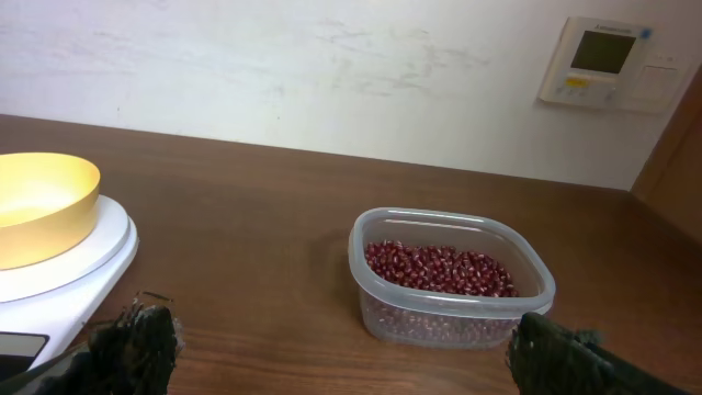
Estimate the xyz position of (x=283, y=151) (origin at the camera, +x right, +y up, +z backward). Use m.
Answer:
(-0.110, 0.076, -0.607)

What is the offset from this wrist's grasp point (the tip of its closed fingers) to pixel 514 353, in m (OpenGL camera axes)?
(0.045, -0.007, 0.000)

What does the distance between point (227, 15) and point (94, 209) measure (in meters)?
0.353

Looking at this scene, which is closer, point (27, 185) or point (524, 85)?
point (27, 185)

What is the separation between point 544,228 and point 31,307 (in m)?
0.561

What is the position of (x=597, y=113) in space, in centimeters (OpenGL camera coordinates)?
(41.8, 14.0, -59.2)

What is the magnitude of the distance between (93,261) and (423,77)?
49.2 cm

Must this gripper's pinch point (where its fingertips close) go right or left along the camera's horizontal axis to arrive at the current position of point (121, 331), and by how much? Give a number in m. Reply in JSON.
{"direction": "left", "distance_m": 0.048}

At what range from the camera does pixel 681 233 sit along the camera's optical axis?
0.545 meters

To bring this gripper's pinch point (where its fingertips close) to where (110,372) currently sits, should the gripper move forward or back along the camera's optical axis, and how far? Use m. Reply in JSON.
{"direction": "back", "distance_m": 0.024}

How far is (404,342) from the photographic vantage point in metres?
0.292

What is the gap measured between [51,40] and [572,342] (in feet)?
2.378

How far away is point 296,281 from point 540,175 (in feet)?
1.701

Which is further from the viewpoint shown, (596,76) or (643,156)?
(643,156)

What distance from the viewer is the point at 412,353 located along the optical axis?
292 mm

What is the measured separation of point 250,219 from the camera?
1.385 feet

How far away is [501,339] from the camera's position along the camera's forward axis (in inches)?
11.30

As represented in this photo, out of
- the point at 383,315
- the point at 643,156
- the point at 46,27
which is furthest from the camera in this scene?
the point at 643,156

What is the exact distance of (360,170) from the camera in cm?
58.2

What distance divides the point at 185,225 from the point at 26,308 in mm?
160

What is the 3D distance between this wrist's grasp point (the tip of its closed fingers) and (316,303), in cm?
24.0

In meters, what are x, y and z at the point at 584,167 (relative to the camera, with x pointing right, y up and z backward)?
(0.429, 0.053, -0.642)

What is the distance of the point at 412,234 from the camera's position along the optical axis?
0.345 meters

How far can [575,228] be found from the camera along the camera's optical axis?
50.9cm

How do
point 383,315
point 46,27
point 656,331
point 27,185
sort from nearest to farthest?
point 383,315
point 27,185
point 656,331
point 46,27

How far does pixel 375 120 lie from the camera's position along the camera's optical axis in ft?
1.960

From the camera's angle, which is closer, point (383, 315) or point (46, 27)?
point (383, 315)
